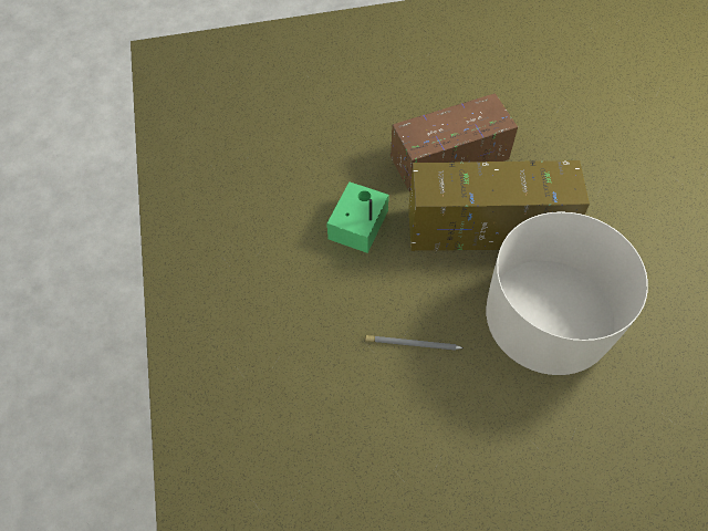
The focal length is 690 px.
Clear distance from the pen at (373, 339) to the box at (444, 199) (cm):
13 centimetres
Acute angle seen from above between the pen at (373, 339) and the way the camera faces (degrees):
82 deg
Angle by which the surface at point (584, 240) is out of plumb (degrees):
2 deg
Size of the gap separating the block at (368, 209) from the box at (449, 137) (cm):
5 centimetres
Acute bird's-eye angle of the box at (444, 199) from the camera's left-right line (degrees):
0 deg
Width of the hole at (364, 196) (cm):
2 centimetres
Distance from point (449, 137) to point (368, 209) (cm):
16 centimetres
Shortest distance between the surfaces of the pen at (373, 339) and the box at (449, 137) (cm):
23 centimetres
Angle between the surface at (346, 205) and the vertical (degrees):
90 deg
